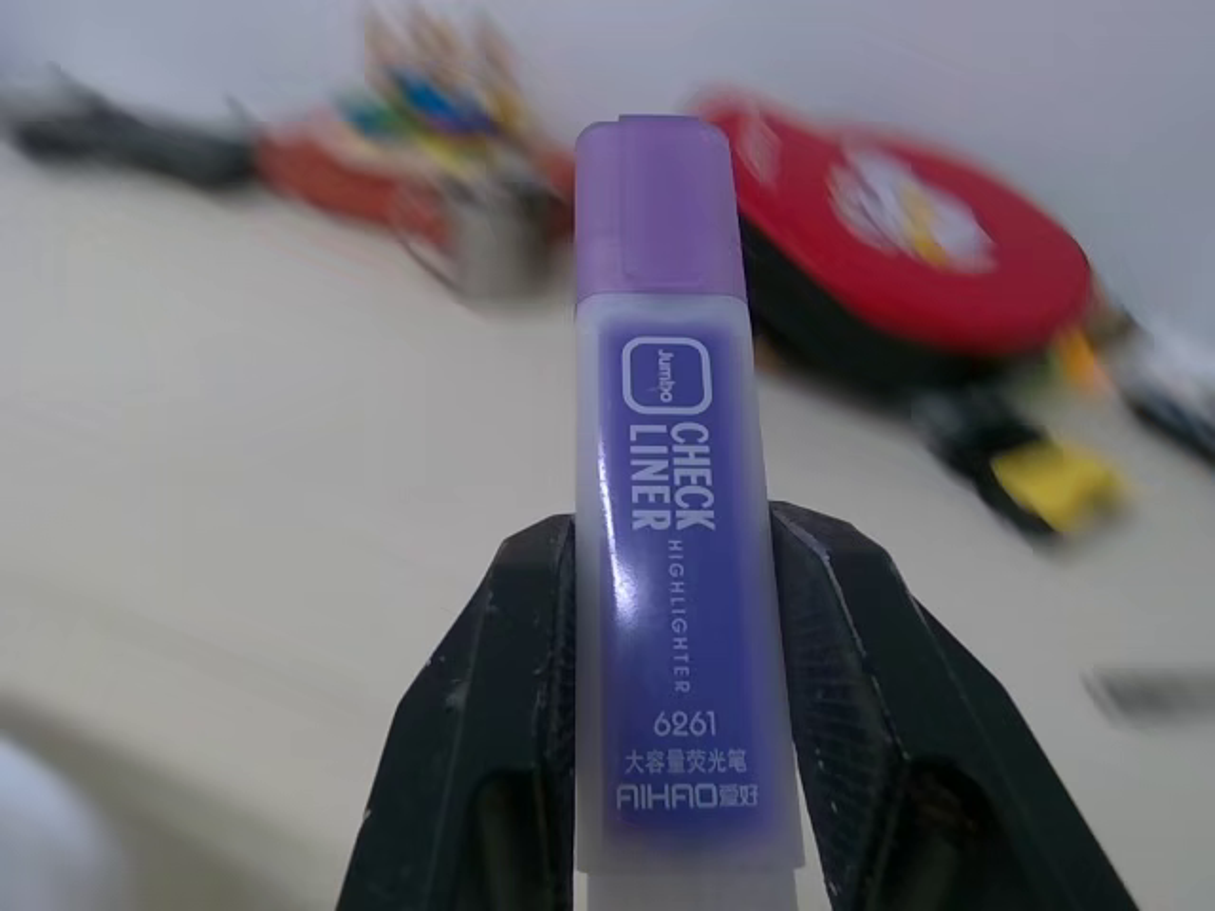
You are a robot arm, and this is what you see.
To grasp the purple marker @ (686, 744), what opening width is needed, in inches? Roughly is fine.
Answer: 1 in
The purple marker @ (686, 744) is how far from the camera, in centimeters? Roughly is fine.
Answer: 8 cm
